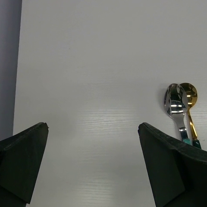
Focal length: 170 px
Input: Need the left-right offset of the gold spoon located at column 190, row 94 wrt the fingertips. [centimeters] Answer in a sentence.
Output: To be in line with the gold spoon located at column 190, row 94, the fingertips should slide 16.4 centimeters to the right.
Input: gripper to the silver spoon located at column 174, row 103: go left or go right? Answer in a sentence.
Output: The silver spoon located at column 174, row 103 is positioned to the gripper's right.
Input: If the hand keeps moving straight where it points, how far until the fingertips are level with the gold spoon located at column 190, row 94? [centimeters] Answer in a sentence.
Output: The gripper's remaining advance to be level with the gold spoon located at column 190, row 94 is 11.5 centimeters.
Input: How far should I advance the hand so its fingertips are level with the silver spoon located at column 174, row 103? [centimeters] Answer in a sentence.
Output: The approach depth from the fingertips to the silver spoon located at column 174, row 103 is about 10.1 centimeters.
